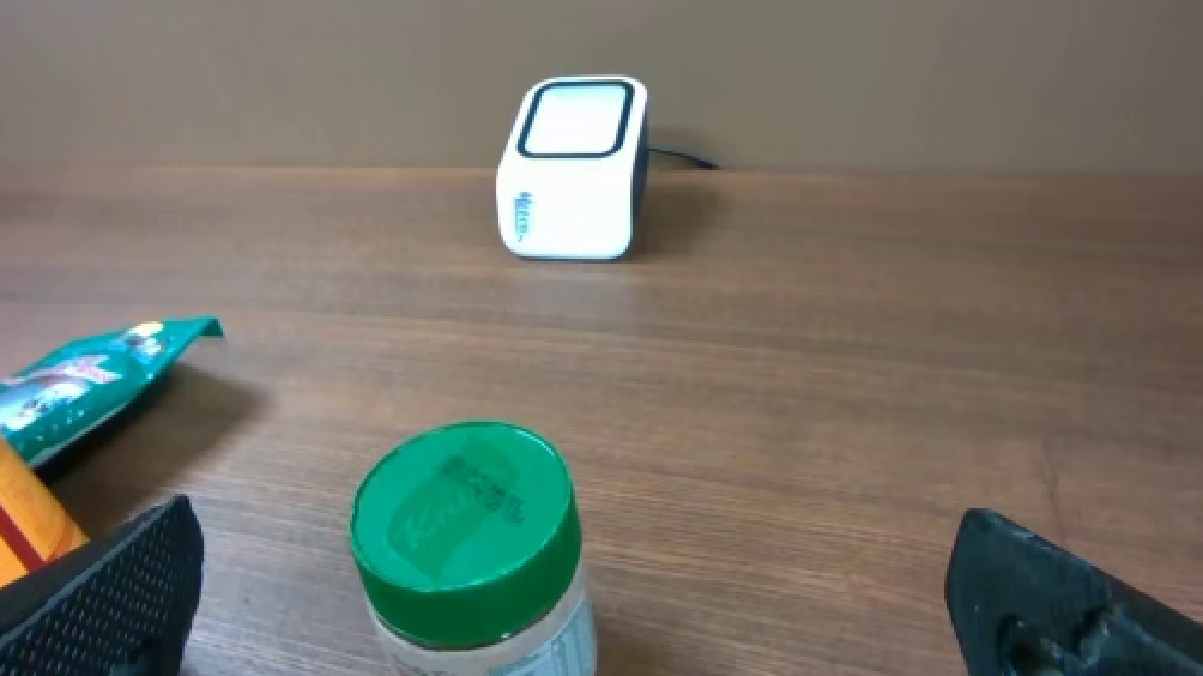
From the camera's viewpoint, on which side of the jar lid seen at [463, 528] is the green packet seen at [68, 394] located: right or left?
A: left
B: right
A
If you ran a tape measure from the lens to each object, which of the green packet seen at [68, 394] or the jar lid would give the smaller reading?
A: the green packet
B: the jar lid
B
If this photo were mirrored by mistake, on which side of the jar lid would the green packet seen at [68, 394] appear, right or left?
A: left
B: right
B
